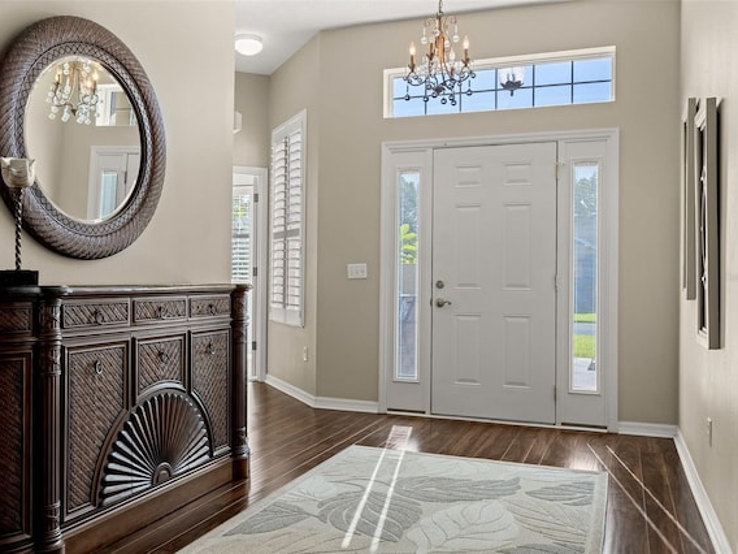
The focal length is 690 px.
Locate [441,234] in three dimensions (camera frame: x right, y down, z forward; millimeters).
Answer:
(548, -322, 5289)

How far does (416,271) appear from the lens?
539cm

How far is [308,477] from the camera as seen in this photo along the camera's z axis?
3.63 metres

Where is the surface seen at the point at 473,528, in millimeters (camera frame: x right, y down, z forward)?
(441, 1061, 2935)

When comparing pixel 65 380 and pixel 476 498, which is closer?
pixel 65 380

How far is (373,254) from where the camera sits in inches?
216

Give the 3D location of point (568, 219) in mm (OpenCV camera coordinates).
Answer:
(1424, -413, 4981)

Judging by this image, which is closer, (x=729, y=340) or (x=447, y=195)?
(x=729, y=340)

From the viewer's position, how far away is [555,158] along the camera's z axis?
5010mm

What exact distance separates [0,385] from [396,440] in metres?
2.75

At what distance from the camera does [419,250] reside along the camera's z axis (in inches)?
211

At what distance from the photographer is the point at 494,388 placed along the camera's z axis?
16.9ft

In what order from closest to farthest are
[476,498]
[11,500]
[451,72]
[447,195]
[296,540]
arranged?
[11,500] → [296,540] → [476,498] → [451,72] → [447,195]

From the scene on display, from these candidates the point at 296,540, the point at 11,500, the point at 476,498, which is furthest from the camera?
the point at 476,498

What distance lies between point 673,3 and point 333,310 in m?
3.29

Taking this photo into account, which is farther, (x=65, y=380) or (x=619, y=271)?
(x=619, y=271)

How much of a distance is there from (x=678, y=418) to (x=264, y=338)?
3828 millimetres

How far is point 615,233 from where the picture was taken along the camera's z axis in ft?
15.9

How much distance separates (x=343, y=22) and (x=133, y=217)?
295 centimetres

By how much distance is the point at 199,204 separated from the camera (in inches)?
149

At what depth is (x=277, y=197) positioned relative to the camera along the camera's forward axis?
6.48 meters

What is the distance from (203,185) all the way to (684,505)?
292 cm

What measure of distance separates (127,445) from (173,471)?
13.6 inches
